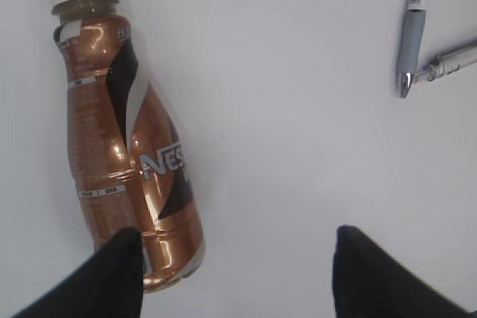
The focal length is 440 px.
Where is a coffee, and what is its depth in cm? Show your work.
Pixel: (128, 153)
Opposite edges: (67, 138), (167, 112)
Apparent size = √((167 - 67)² + (138 - 112)²) = 103 px
True size ≈ 5.0 cm
Depth = focal length · true size / apparent size = 440 · 5.0 / 103 = 21.4 cm
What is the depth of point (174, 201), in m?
0.220
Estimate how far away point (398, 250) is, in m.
0.310
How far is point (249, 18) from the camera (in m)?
0.267
